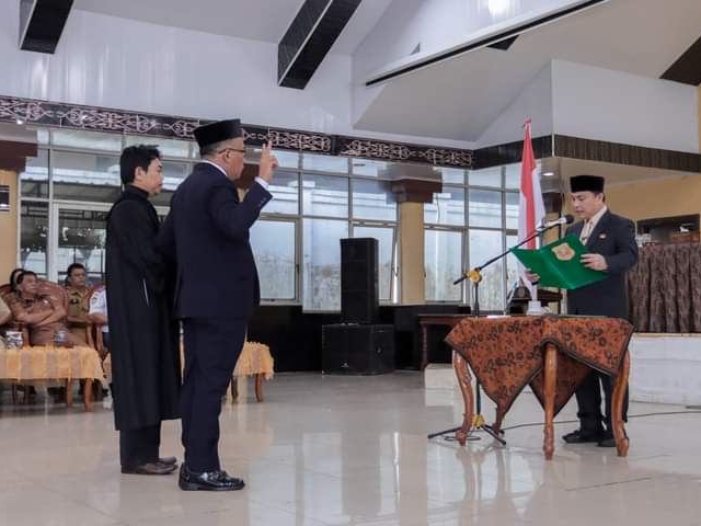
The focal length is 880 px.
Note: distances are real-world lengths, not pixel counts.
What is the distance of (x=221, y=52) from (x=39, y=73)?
2050 mm

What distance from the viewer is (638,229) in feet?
41.1

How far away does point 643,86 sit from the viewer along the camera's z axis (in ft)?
37.0

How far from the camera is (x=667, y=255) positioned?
7963mm

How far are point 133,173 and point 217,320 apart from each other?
0.88m

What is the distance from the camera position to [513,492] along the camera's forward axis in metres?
3.19

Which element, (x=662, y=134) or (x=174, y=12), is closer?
(x=174, y=12)

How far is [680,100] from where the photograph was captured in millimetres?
11686

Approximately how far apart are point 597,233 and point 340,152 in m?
6.64

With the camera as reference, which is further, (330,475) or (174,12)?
(174,12)

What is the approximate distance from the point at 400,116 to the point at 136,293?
7.78m

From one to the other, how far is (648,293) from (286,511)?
596 cm

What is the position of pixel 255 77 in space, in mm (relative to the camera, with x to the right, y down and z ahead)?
(-1107, -2170, 10274)

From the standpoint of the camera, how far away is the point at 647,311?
803cm

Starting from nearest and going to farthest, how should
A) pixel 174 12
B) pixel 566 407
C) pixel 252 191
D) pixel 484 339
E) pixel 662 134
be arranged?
1. pixel 252 191
2. pixel 484 339
3. pixel 566 407
4. pixel 174 12
5. pixel 662 134

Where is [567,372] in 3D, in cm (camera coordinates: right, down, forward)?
(106, 53, 425)

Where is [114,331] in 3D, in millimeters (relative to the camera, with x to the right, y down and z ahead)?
(-953, 276, 3552)

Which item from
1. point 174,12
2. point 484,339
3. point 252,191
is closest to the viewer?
point 252,191

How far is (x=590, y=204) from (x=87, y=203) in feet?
26.7

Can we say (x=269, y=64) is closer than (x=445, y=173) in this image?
Yes

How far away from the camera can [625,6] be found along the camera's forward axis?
972 centimetres

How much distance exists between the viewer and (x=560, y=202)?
12884 mm

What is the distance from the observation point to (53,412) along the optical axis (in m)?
6.51
